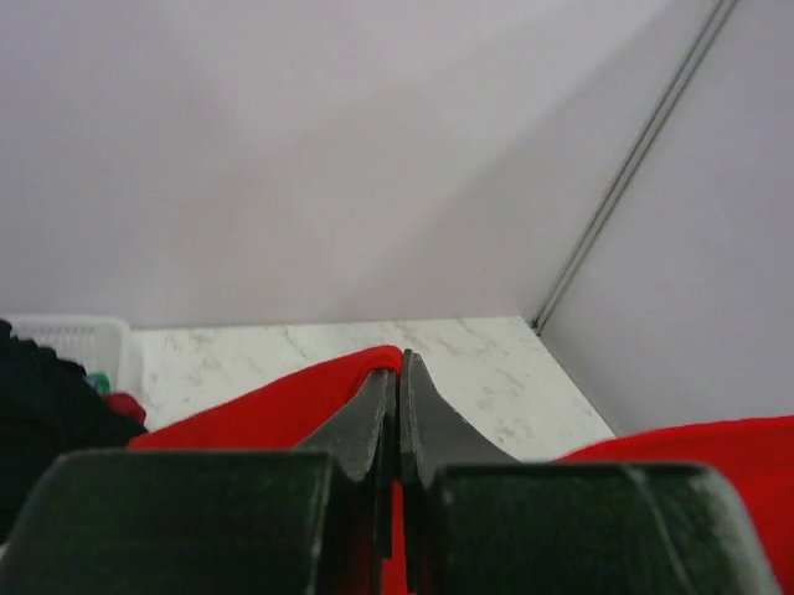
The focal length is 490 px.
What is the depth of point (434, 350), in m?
1.065
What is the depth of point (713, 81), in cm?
89.3
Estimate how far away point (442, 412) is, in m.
0.094
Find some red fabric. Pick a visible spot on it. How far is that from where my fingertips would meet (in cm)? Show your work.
Where the fingertips would meet: at (398, 360), depth ≈ 14.9 cm
Red fabric: at (122, 403), depth ≈ 61.5 cm
Ahead = object depth - fingertip depth = 61.5 - 14.9 = 46.6 cm
Right of the fingertips ≈ -35.8 cm
Down from the fingertips ≈ 11.4 cm
Distance = sqrt(ahead^2 + right^2 + down^2) = sqrt(46.6^2 + (-35.8)^2 + 11.4^2) = 59.9 cm
